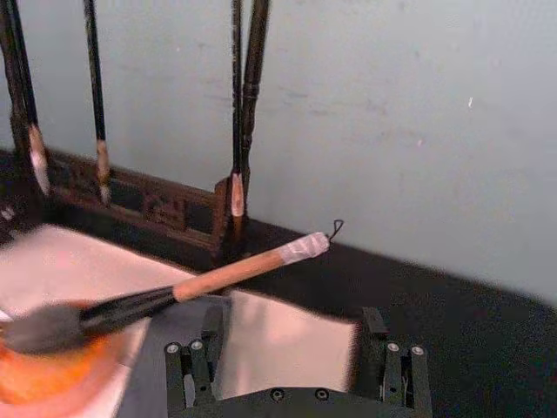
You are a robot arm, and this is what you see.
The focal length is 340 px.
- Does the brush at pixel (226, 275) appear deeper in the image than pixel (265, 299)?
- no
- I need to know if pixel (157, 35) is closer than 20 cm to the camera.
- no
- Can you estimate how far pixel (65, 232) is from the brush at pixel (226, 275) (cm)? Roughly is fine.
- It comes to 27 cm.
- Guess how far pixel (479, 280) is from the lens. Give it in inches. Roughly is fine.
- Around 17 in.
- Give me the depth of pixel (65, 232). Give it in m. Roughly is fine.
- Its depth is about 0.40 m.
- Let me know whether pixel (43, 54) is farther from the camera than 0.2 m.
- yes
